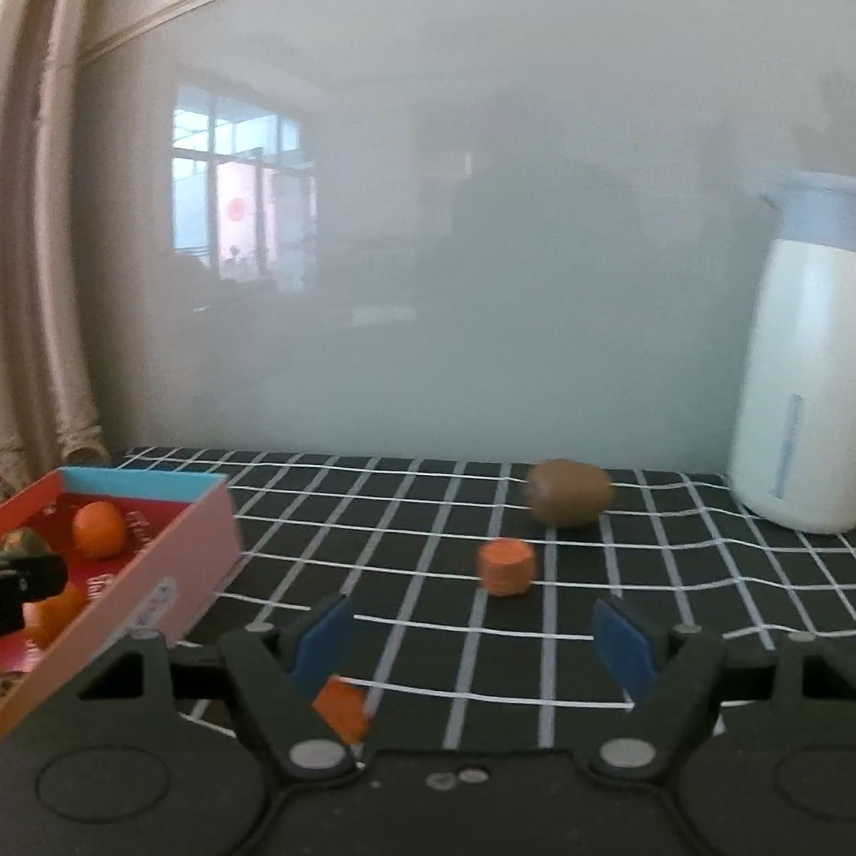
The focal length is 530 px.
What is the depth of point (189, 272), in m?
0.467
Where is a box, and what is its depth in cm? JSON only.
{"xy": [155, 586], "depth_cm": 22.2}
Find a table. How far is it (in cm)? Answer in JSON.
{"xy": [840, 600], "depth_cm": 26.8}
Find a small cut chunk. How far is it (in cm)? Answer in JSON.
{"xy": [504, 567], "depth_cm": 28.5}
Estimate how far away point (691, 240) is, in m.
0.391
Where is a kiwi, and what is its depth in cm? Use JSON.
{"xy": [571, 492], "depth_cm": 34.0}
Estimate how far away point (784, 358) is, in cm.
31.8
